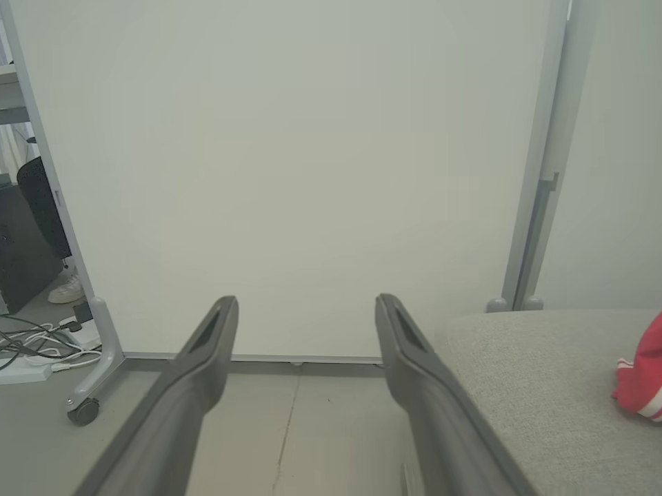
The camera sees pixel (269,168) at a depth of 668 millimeters.
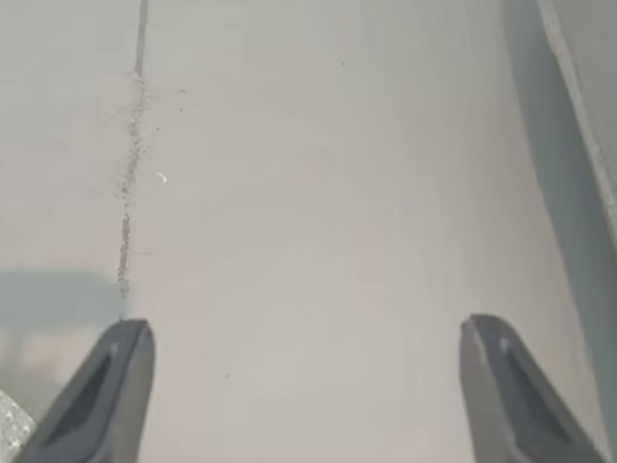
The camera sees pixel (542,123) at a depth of 408 millimeters.
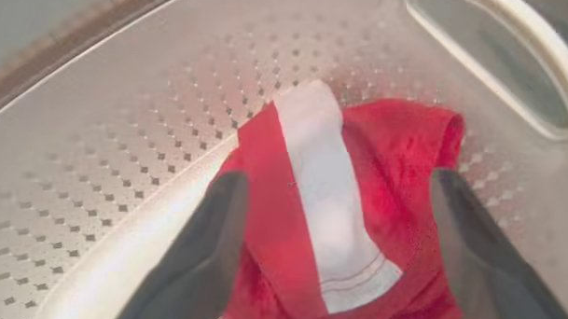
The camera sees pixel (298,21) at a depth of 232 millimeters.
